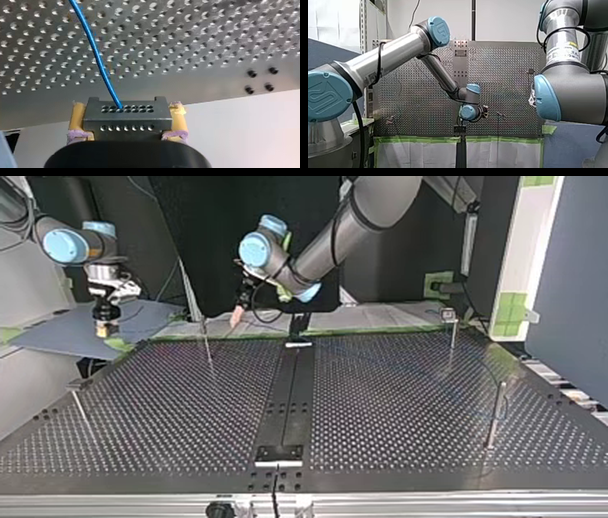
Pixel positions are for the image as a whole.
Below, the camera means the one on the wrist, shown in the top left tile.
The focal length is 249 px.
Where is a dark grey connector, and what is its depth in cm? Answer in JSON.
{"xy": [127, 123], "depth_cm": 11.2}
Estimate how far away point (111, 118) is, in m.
0.112
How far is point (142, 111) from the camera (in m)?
0.117
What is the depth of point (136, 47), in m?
0.308
